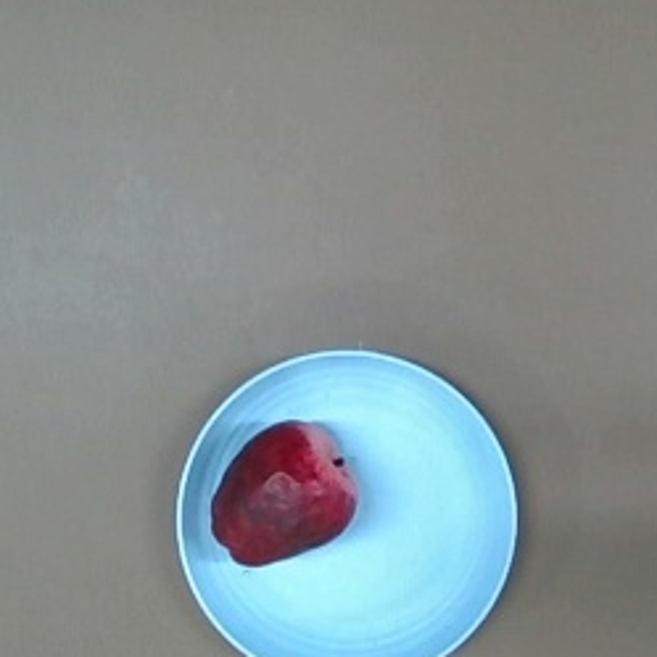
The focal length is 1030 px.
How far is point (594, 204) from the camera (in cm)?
62.4
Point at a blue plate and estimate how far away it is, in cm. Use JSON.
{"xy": [373, 608], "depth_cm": 61.2}
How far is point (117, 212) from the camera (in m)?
0.612
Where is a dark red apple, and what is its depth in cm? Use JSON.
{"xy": [283, 502], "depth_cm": 54.7}
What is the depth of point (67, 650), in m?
0.616
